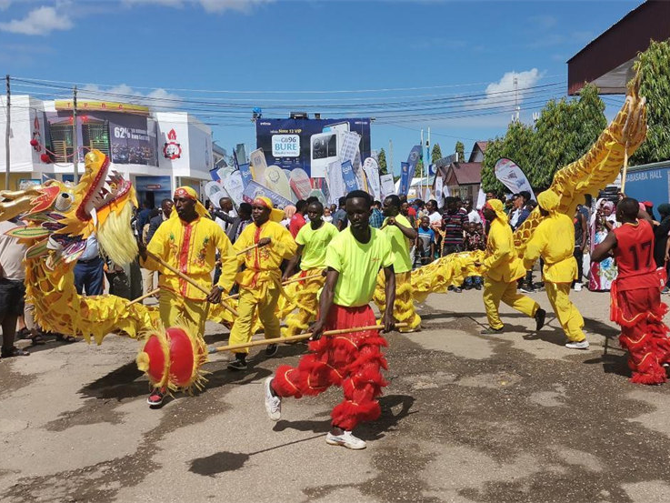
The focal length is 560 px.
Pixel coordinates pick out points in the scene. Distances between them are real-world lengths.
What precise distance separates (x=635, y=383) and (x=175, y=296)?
448 cm

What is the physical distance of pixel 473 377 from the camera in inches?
227

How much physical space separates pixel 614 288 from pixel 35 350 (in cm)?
696

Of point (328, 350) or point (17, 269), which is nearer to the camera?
point (328, 350)

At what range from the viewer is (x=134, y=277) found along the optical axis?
972cm

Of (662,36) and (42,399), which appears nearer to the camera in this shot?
(42,399)

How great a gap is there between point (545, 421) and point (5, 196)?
490 centimetres

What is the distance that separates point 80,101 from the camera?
3968 cm

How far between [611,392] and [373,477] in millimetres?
2752

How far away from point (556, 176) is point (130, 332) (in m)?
5.35

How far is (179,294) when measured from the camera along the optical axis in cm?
543

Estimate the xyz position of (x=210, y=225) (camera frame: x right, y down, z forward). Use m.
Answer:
(-1.23, -0.26, 5.56)

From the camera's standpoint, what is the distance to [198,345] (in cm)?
404

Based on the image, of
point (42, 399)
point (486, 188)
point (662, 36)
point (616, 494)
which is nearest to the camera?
point (616, 494)

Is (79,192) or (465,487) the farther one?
(79,192)

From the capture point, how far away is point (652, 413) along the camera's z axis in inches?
183

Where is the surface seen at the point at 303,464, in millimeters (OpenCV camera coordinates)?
(-218, 1457, 3858)

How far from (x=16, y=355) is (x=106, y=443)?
3.50 meters

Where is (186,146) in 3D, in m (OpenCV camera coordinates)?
(-11.98, -8.45, 45.43)

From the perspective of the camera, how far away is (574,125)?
2266cm

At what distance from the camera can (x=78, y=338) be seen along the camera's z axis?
313 inches

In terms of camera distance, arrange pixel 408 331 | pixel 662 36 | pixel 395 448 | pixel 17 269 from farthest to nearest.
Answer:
pixel 662 36, pixel 408 331, pixel 17 269, pixel 395 448

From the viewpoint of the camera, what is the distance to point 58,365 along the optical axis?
664 cm
